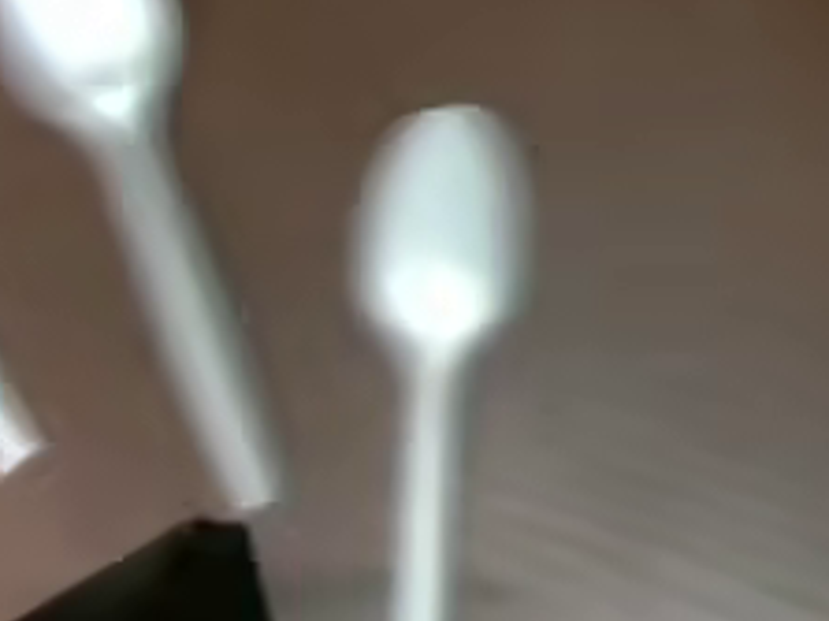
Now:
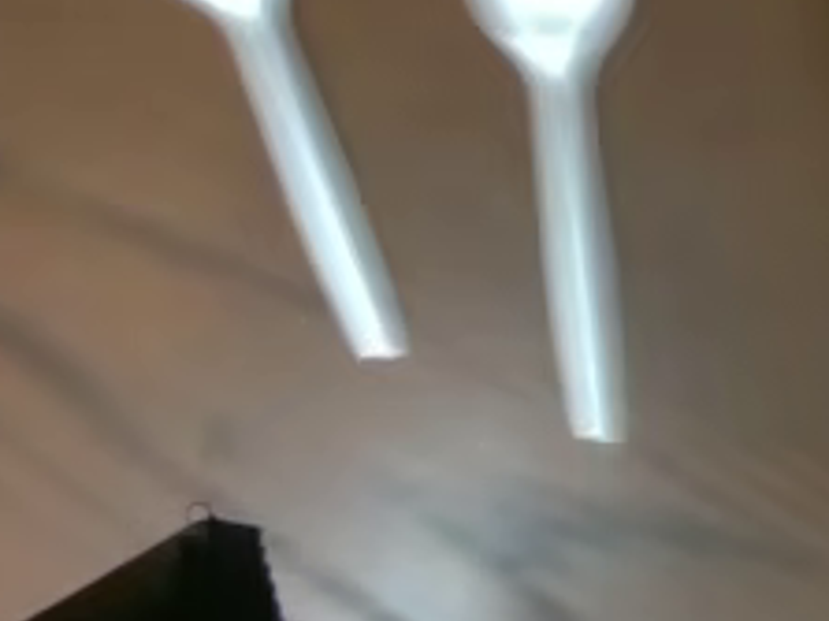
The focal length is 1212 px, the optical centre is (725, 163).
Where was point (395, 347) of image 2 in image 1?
[32, 450]
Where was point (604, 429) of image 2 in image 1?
[265, 492]
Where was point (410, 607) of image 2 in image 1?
out of view
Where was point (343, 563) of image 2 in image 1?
out of view
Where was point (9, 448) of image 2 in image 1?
out of view
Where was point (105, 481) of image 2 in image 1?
out of view
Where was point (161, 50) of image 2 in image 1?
out of view
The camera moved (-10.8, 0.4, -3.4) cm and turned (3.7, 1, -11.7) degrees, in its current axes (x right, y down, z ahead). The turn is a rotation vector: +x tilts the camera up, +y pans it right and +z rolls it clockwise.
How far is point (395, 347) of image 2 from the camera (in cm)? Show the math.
Match in image 1: (32, 450)
Lens distortion: too large to triangulate
Depth ≈ 34.2 cm
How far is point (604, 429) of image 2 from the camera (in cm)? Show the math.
Match in image 1: (265, 492)
Lens distortion: small
With the camera's turn undone = (265, 492) rotated by (-3.7, -1, 11.7) degrees = (166, 474)
Shift in x = 166 − 604 = -438 px
Pixels from centre = 166 − 725 = -559 px
Depth = (focal length × move right − pixels from centre × move ahead) / shift = (1212 × (-10.8) − (-559) × (-3.4)) / (-438) = (-13089.6 − 1900.6) / (-438) = -14990.2 / (-438) = 34.2 cm
